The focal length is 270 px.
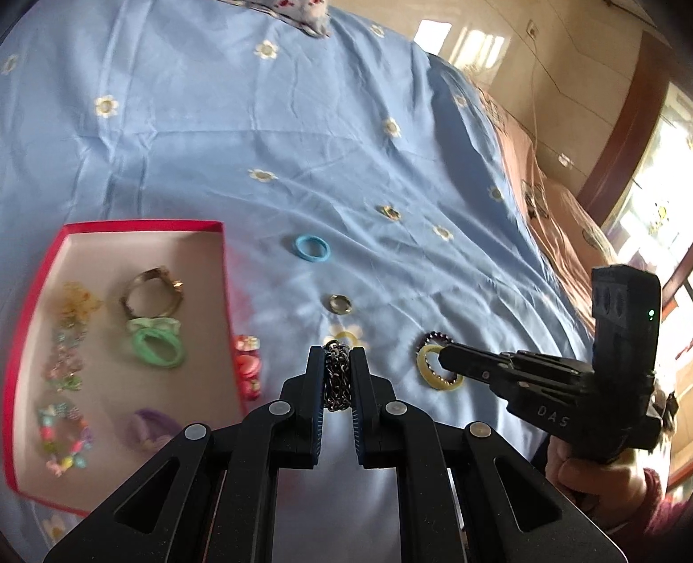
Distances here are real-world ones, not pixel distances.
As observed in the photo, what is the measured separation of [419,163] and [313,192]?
324mm

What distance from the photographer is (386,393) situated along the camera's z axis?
88 millimetres

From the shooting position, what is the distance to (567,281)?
0.691 meters

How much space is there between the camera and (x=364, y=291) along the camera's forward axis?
0.315 metres

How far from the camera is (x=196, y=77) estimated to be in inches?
13.37

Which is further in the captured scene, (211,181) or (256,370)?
(211,181)

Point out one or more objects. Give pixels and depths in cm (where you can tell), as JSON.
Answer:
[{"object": "blue ring", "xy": [311, 248]}, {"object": "pink hair clip", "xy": [247, 366], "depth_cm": 19.9}, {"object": "red tray", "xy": [139, 224], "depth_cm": 24.0}, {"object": "small metal ring", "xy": [340, 303]}, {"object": "silver chain", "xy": [336, 381]}]

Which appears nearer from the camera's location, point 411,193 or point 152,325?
point 152,325

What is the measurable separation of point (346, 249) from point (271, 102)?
350mm

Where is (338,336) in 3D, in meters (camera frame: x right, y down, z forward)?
(-0.008, 0.053, 0.264)

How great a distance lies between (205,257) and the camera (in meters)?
0.268

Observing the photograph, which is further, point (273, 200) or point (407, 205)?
point (407, 205)

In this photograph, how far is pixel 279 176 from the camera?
0.427 metres

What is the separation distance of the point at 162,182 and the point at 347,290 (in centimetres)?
31.1

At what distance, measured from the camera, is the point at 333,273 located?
1.046ft

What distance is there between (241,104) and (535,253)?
764 millimetres

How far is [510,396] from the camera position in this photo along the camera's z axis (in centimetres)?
13.0

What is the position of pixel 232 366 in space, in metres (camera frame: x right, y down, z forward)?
(-0.091, 0.068, 0.200)
